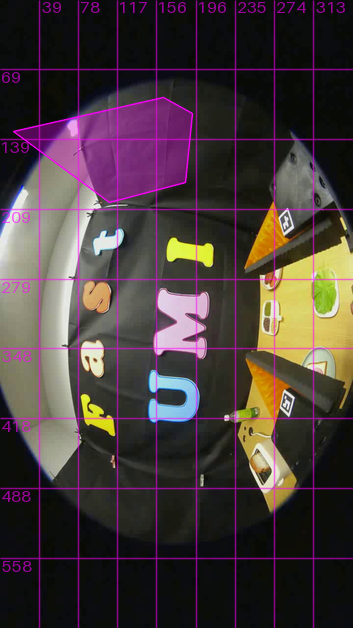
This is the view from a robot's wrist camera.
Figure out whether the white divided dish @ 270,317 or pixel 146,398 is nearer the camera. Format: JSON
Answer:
{"estimate": "white divided dish @ 270,317"}
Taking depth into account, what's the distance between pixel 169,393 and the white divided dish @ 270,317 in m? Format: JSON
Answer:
{"estimate_m": 0.705}
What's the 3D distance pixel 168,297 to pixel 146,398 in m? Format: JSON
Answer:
{"estimate_m": 0.585}
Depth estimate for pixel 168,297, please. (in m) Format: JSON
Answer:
{"estimate_m": 0.834}
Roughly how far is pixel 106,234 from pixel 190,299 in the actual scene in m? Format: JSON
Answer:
{"estimate_m": 0.765}
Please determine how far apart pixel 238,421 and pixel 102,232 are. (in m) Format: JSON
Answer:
{"estimate_m": 1.429}
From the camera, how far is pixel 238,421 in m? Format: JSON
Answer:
{"estimate_m": 0.586}
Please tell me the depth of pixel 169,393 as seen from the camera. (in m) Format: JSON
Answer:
{"estimate_m": 0.790}
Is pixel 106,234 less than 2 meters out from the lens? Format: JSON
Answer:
{"estimate": true}
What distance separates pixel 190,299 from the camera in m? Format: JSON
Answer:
{"estimate_m": 0.836}
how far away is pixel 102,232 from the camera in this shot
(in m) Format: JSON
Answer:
{"estimate_m": 0.869}
